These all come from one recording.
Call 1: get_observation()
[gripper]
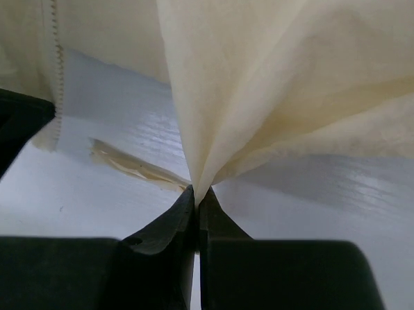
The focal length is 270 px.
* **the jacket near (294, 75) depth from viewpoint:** 127 mm.
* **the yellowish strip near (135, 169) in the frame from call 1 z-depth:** 183 mm.
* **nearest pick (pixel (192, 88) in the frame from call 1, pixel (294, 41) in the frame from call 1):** Pixel (294, 41) in the frame from call 1.
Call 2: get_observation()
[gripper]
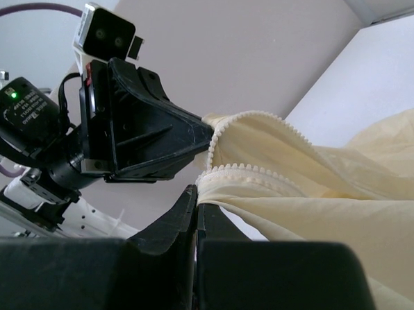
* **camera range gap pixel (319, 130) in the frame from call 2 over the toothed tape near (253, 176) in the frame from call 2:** 480 mm.
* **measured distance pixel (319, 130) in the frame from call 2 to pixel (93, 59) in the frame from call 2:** 519 mm.
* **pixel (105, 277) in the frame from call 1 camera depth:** 31 mm.
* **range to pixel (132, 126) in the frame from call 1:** 171 mm.
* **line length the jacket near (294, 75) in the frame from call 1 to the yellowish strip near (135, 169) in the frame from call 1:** 116 mm.
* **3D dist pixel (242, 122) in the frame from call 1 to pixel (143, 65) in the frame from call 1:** 64 mm.
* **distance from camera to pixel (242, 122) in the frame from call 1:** 140 mm.
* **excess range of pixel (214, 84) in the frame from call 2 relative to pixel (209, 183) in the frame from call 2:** 632 mm.
